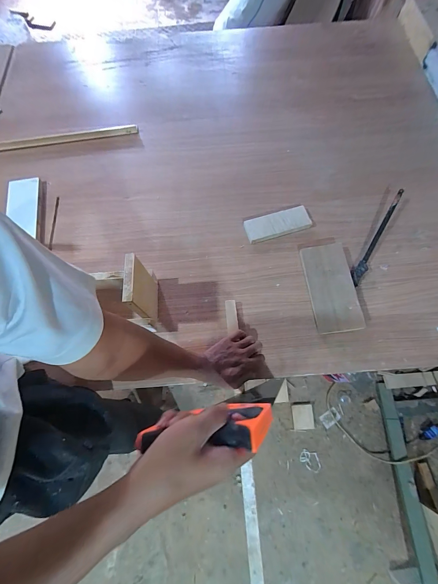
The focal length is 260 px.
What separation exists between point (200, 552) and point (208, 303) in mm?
1108

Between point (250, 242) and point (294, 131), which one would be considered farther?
point (294, 131)

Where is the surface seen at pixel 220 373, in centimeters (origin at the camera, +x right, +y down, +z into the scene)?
(0.4, 16.2, 51.5)

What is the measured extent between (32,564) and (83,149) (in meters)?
0.90

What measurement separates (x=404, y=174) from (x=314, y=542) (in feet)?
4.46

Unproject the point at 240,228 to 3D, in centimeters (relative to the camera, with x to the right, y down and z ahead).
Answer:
(5.5, -16.2, 66.8)

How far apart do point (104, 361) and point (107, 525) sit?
14.9cm

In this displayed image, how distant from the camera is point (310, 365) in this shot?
0.56 m

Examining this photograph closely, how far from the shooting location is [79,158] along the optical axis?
76.5 centimetres

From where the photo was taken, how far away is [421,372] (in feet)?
3.92

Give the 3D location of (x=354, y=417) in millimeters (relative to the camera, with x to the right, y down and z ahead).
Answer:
(613, 565, 1174)

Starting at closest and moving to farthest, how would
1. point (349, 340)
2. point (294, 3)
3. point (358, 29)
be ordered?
point (349, 340)
point (358, 29)
point (294, 3)

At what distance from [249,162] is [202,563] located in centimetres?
148.2

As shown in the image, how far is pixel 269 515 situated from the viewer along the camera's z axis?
3.518 ft

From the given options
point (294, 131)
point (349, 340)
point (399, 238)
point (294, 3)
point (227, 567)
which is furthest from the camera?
point (294, 3)

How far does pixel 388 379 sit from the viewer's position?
118.8 cm

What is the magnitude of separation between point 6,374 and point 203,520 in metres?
1.10

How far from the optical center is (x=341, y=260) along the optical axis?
59.0 centimetres

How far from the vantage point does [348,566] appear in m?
1.00

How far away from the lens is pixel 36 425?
15.05 inches

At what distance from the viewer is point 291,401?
3.940ft

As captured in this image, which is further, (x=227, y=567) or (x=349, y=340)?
(x=227, y=567)

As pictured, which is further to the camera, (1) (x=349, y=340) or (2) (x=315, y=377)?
(2) (x=315, y=377)
